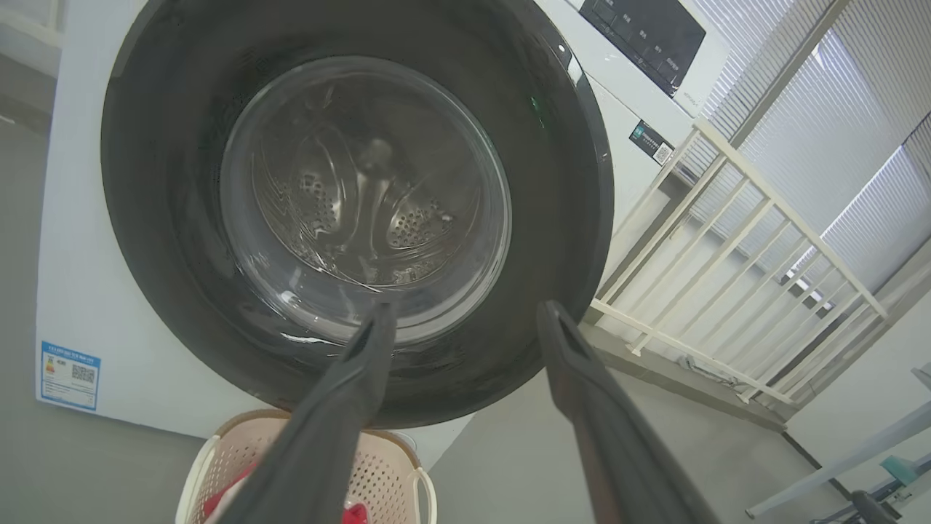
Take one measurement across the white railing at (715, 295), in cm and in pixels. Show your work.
Actual size ≈ 95.5 cm
Endpoints: (660, 351), (796, 214)
Apparent size = √((796 − 660)² + (351 − 214)²) = 193 px
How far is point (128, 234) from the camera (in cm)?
33.6
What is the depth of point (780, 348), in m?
2.216
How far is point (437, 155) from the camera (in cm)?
40.5
